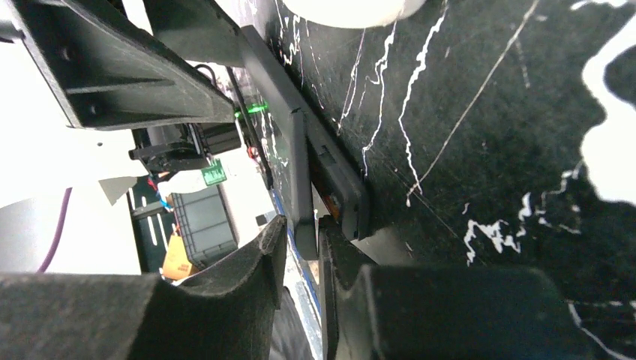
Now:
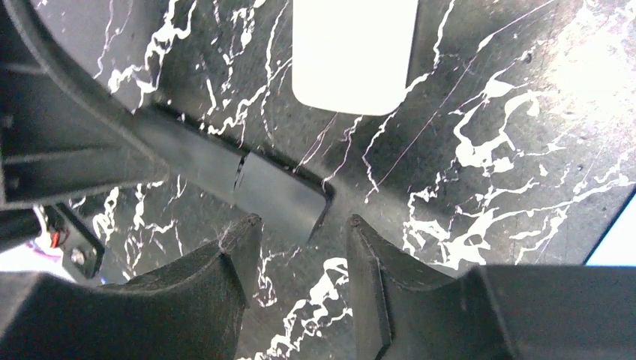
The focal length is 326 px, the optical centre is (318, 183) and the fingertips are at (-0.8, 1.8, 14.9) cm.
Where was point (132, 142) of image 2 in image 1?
[183, 76]
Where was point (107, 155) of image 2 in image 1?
[164, 88]
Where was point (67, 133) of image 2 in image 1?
[120, 65]
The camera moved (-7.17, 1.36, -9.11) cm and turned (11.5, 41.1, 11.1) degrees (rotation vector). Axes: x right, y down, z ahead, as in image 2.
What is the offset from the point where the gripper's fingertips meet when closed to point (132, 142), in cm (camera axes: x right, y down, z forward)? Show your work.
Same point in image 1: (183, 76)
Lens distortion: small
Corrected for the turn = (183, 76) rotated by (-11.5, -41.1, -11.1) degrees = (-347, 167)
Disparity in x = -347 - 132 = -479 px
Pixels from centre = -347 - 318 = -665 px
Depth = (focal length * move right - pixels from centre * move ahead) / disparity = (326 * (-7.17) - (-665) * (-9.11)) / (-479) = (-2337.42 - 6058.15) / (-479) = -8395.57 / (-479) = 17.5 cm
Right of the camera = (x - centre x) * depth / focal length = (132 - 318) * 17.5 / 326 = -10.0 cm
Down from the camera = (y - centre y) * depth / focal length = (142 - 183) * 17.5 / 326 = -2.2 cm
Offset = (right, down, depth) - fingertips = (-10.0, -2.2, 17.5) - (-0.8, 1.8, 14.9) = (-9.2, -4.0, 2.6) cm
Would closing now pinch that exact spot? no
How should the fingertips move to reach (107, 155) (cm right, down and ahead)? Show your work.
Same point in image 1: (164, 88)
Lens distortion: small
Corrected for the turn = (164, 88) rotated by (-11.5, -41.1, -11.1) degrees = (-435, 195)
Disparity in x = -435 - 107 = -542 px
Pixels from centre = -435 - 318 = -753 px
Depth = (focal length * move right - pixels from centre * move ahead) / disparity = (326 * (-7.17) - (-753) * (-9.11)) / (-542) = (-2337.42 - 6859.83) / (-542) = -9197.25 / (-542) = 17.0 cm
Right of the camera = (x - centre x) * depth / focal length = (107 - 318) * 17.0 / 326 = -11.0 cm
Down from the camera = (y - centre y) * depth / focal length = (155 - 183) * 17.0 / 326 = -1.5 cm
Offset = (right, down, depth) - fingertips = (-11.0, -1.5, 17.0) - (-0.8, 1.8, 14.9) = (-10.2, -3.3, 2.1) cm
Would closing now pinch that exact spot? no
